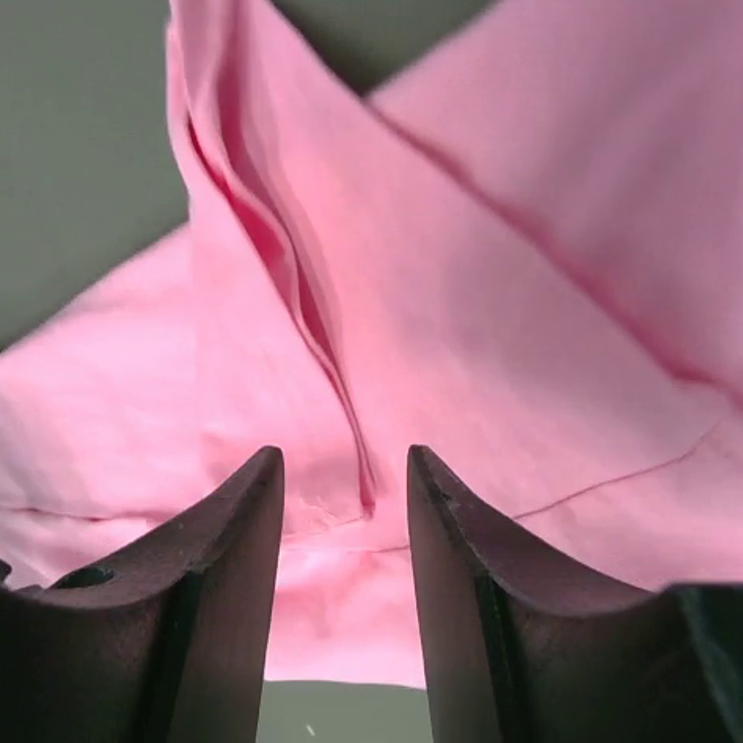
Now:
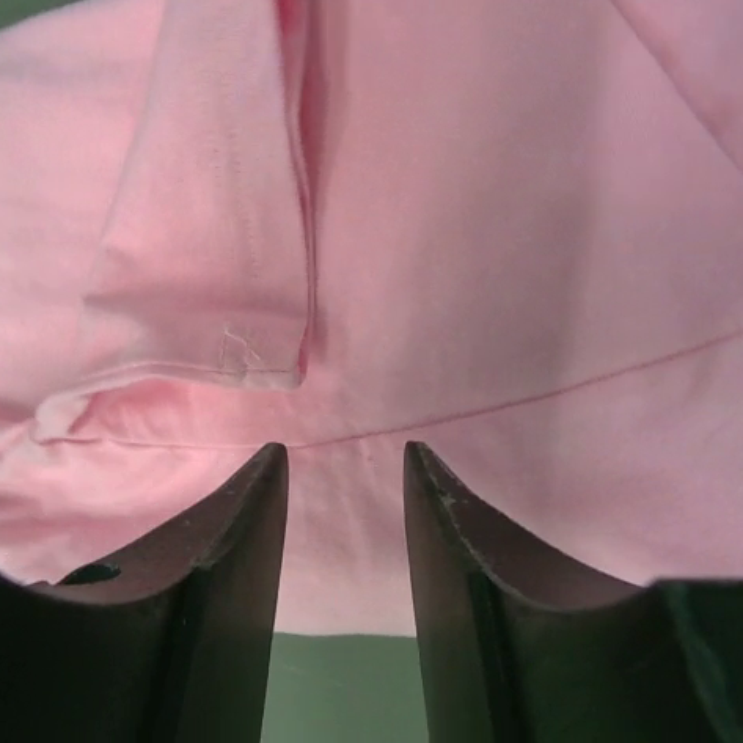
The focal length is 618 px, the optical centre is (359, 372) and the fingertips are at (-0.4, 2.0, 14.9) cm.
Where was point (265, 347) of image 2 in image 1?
[335, 507]
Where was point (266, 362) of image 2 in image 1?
[340, 517]
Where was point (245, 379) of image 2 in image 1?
[325, 533]
